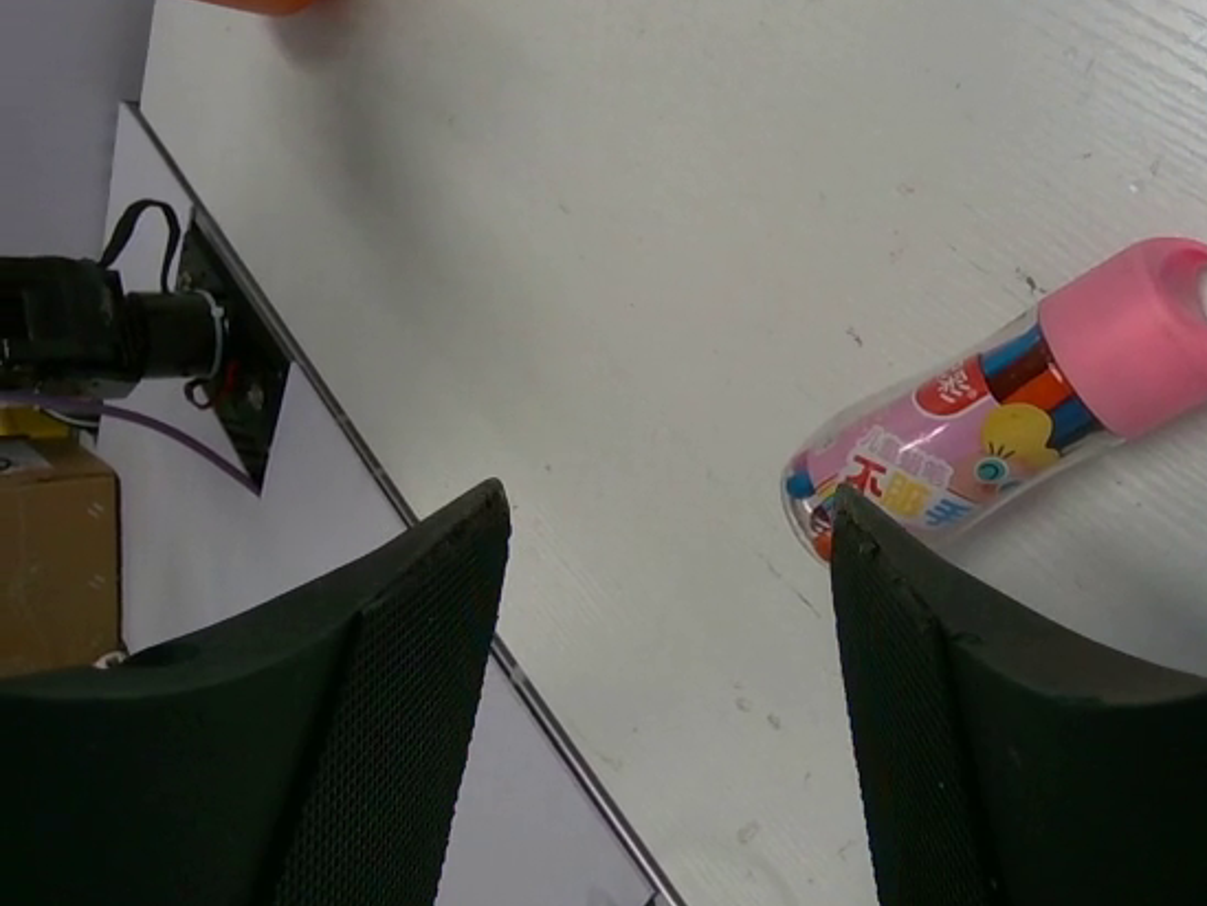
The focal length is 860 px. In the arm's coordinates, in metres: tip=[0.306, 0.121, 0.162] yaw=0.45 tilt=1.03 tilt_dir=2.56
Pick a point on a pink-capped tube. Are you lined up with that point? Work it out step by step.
Pink-capped tube: at (1150, 335)
Where the gripper would land, going straight down: (946, 449)
Offset right in the picture ≈ 0.049 m
Offset up in the picture ≈ 0.031 m
Picture right, in the arm's axes = (cos(yaw), sin(yaw)) = (cos(0.45), sin(0.45)) = (0.900, 0.435)
Picture up, in the arm's axes = (-sin(yaw), cos(yaw)) = (-0.435, 0.900)
Move = offset right · picture right + offset up · picture up = 0.049 · (0.900, 0.435) + 0.031 · (-0.435, 0.900) = (0.031, 0.049) m
Target = tip + move = (0.306, 0.121) + (0.031, 0.049) = (0.337, 0.170) m
Length of the move = √(0.031² + 0.049²) = 0.058 m
Lined up (within 0.02 m)? 0.058 ≥ 0.02, so no
